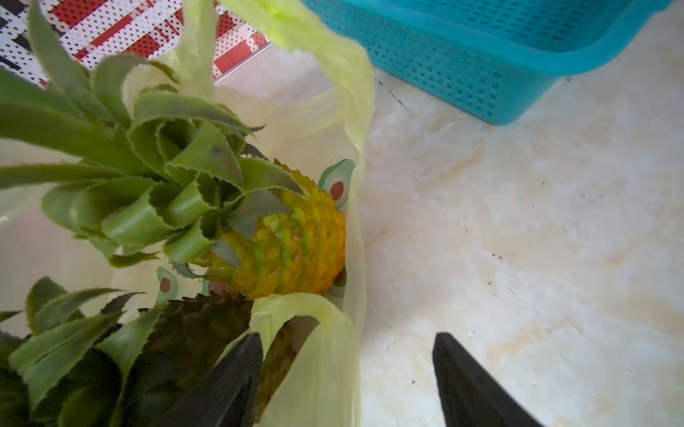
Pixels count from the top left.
- How far does the camera sit from the spot at [209, 259]? Answer in cm. Roughly is fine.
- Estimated at 12 cm.
- Camera-to-spot at [317, 238] range? Answer in cm. Roughly is fine.
- Depth: 16 cm.
- What is the depth value of the spot at [393, 15]? Answer in cm. Roughly is fine.
- 18 cm from the camera.
- Is the spot at [321, 202] more remote from the camera than the spot at [427, 245]?
- no
- Distance, the spot at [317, 238] to the spot at [321, 202]? Answer in cm. Roughly is fine.
- I'd say 3 cm.
- What's the depth to the spot at [566, 402]? Answer in cm. Roughly is fine.
- Looks like 17 cm.
- So how far is the spot at [209, 259] from the spot at [622, 372]? Answer in cm. Roughly is fine.
- Around 27 cm, point to point.
